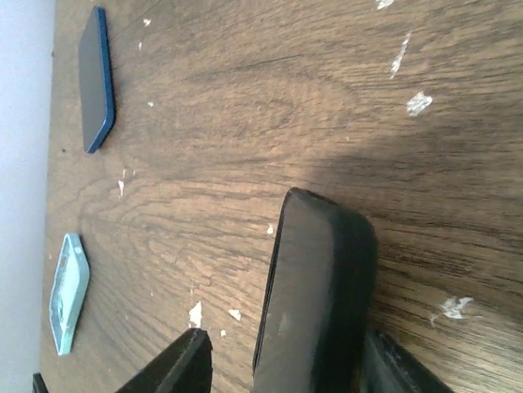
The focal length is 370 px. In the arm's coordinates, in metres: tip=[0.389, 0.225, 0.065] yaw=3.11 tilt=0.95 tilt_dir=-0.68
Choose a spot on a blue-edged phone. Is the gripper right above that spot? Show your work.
Blue-edged phone: pixel (97, 92)
Where the gripper would land: (313, 343)
Offset right in the image ≈ -0.308 m
Offset up in the image ≈ 0.177 m
Image right, in the arm's axes = (cos(yaw), sin(yaw)) = (cos(3.11), sin(3.11)) = (-1.000, 0.032)
Image up, in the arm's axes = (-sin(yaw), cos(yaw)) = (-0.032, -1.000)
Move = offset right × image right + offset up × image up = -0.308 × (-1.000, 0.032) + 0.177 × (-0.032, -1.000) = (0.302, -0.187) m
New position = tip + move = (0.389, 0.225) + (0.302, -0.187) = (0.691, 0.038) m
Distance to move = √(0.302² + (-0.187)²) = 0.355 m
Lined up (within 0.02 m)? 0.355 ≥ 0.02, so no
